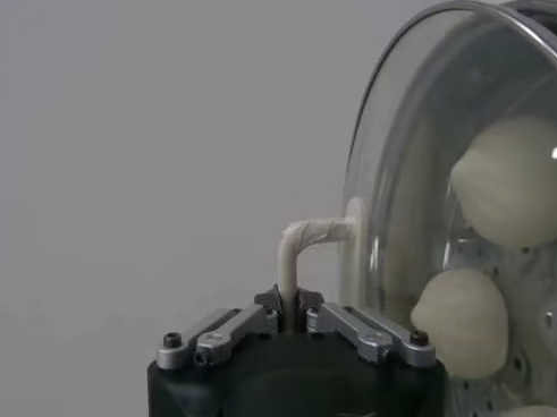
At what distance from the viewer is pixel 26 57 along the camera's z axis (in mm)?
496

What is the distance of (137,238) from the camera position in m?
0.491

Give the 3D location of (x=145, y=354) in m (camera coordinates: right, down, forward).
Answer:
(-0.176, 0.192, 0.484)

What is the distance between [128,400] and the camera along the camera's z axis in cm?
48.0

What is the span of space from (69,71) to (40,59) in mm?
44

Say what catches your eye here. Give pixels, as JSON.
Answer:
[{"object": "bent cream handle", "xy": [307, 243]}, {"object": "cover", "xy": [399, 183]}]

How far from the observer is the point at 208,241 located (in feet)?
1.630

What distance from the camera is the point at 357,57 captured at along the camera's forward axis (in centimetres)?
52.2

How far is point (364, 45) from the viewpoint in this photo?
1.717ft

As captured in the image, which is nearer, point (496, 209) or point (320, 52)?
point (496, 209)

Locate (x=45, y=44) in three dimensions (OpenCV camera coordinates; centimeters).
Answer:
(-32.1, -22.6, 50.0)

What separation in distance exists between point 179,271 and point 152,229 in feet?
0.219

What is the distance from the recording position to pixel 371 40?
524 mm

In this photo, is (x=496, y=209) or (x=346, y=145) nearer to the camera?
(x=496, y=209)

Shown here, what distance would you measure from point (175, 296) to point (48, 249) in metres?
0.180

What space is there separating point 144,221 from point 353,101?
32.8 cm

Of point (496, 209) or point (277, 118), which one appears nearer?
point (496, 209)

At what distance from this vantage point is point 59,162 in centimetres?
49.1
